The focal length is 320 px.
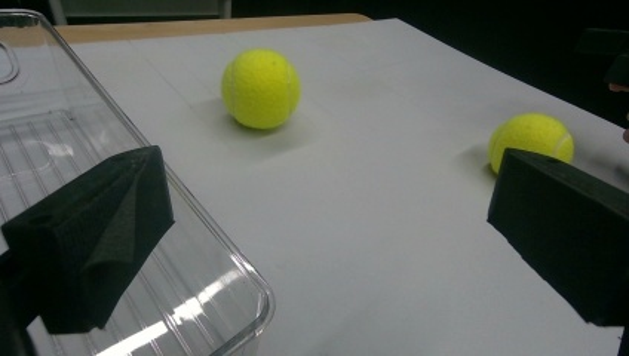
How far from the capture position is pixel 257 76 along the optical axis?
0.364m

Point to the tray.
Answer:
(67, 149)

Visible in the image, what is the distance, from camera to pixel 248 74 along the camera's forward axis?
0.363 m
